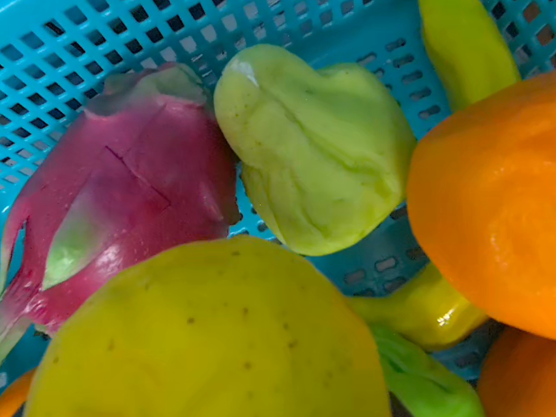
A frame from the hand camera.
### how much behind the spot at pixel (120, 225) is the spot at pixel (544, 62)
approximately 4.1 centimetres

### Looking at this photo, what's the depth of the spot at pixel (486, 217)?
approximately 13.5 centimetres

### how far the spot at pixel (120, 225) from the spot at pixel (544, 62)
approximately 17.9 centimetres

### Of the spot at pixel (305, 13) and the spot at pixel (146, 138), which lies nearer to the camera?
the spot at pixel (146, 138)

